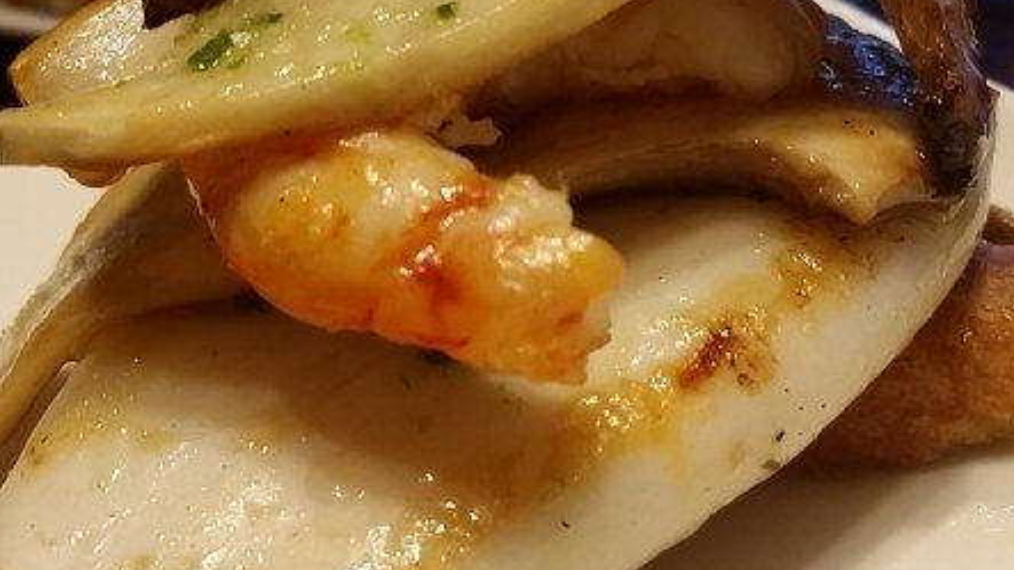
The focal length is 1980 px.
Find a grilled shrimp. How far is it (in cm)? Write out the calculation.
Position in the image: (413, 246)
Endpoints: (184, 170), (605, 310)
Size in the image = √((605 − 184)² + (310 − 170)²) = 444 px
Actual size ≈ 3.9 cm
Depth = focal length × actual size / size in the image = 1980 × 3.9 / 444 = 17.4 cm
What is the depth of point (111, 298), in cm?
19.6
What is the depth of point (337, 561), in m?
0.18
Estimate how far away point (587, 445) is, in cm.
18.3
